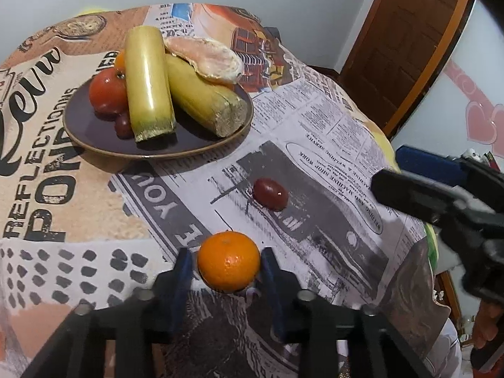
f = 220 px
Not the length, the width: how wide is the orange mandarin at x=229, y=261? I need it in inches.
I'd say 1.3 inches.
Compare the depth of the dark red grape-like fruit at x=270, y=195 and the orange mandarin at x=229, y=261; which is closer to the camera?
The orange mandarin is nearer.
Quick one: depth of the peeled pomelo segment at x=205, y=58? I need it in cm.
16.4 centimeters or so.
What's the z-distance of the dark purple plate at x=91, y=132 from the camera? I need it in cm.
It's roughly 15.5 centimeters from the lens.
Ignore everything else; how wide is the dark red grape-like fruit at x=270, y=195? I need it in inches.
About 1.2 inches across.
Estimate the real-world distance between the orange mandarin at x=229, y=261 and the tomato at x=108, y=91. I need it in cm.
17.0 centimeters or so.
